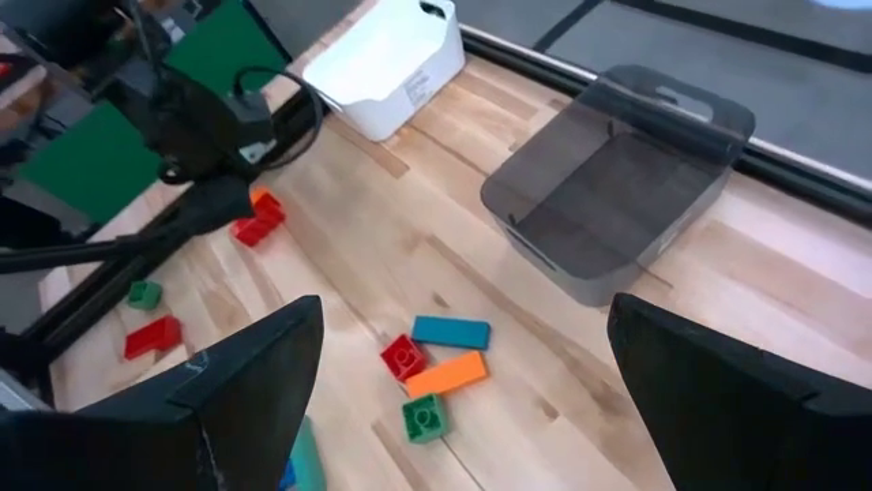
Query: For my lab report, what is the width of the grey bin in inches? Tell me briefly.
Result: I'd estimate 8.0in.
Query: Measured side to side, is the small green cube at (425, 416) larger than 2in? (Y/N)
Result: N
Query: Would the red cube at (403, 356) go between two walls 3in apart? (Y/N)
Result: Y
